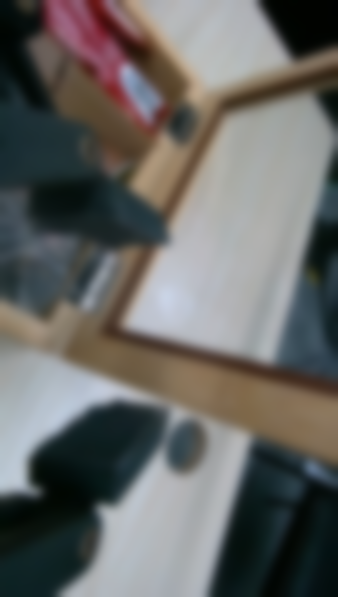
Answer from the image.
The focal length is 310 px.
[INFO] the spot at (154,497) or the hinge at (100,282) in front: the hinge at (100,282)
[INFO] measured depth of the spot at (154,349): 13.4 cm
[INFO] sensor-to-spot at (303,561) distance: 71.1 cm
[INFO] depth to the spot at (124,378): 13.3 cm
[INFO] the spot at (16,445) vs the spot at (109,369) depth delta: 6.8 cm
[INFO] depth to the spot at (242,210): 36.1 cm
